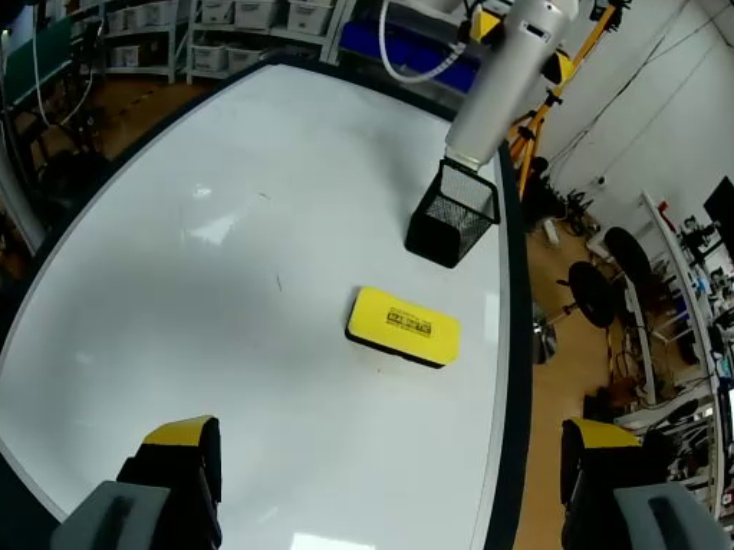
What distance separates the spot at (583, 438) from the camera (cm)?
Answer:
roughly 7.2cm
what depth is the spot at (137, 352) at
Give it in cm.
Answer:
roughly 21.9cm
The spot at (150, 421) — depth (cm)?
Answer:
roughly 19.1cm
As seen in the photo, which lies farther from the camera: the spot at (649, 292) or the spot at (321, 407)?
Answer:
the spot at (649, 292)
